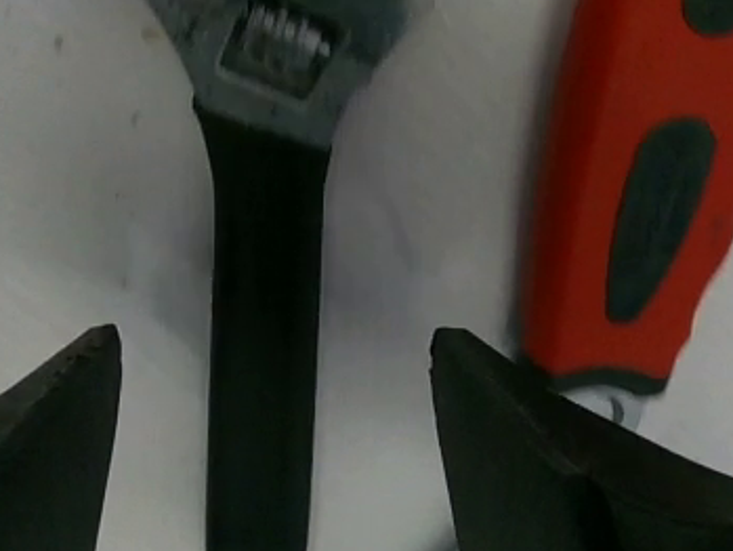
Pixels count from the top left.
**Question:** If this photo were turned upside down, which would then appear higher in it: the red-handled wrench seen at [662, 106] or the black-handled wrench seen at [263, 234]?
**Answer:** the black-handled wrench

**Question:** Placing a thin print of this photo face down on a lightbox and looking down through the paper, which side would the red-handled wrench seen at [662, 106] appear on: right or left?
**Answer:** left

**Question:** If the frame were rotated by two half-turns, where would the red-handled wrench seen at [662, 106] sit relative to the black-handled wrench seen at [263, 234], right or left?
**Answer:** right

